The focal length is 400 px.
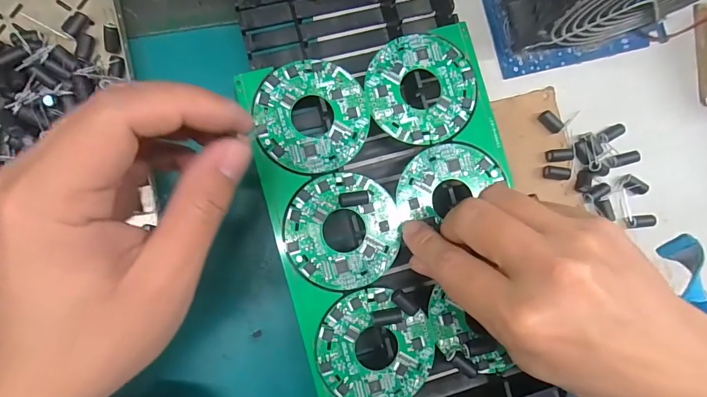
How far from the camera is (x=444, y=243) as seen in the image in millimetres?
212

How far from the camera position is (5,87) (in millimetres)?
240

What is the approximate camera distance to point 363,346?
26.8 centimetres

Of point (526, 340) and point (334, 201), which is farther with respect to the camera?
point (334, 201)

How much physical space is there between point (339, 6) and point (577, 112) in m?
0.19

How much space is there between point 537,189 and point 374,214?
130 millimetres

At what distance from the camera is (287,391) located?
10.56 inches

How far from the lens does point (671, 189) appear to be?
0.981 feet

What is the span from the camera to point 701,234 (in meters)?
0.30

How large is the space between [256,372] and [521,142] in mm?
242

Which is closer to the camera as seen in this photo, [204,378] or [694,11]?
[204,378]

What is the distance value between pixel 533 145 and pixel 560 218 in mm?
120

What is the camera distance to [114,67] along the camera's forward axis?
0.846 ft

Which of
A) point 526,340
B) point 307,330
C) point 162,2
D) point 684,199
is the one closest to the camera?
point 526,340

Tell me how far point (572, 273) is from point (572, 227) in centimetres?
2.8

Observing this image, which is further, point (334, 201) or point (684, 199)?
point (684, 199)

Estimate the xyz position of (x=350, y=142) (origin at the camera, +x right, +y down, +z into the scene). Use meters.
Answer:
(-0.002, -0.034, 0.245)

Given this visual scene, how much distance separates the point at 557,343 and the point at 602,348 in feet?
0.07

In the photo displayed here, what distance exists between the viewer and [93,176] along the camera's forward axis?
0.13m

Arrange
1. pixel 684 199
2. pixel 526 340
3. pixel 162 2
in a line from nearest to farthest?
pixel 526 340
pixel 162 2
pixel 684 199

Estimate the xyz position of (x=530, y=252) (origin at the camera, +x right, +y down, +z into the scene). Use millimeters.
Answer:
(75, 23, 170)

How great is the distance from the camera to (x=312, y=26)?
0.28 m

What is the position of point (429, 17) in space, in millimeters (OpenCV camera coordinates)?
(54, -130, 290)
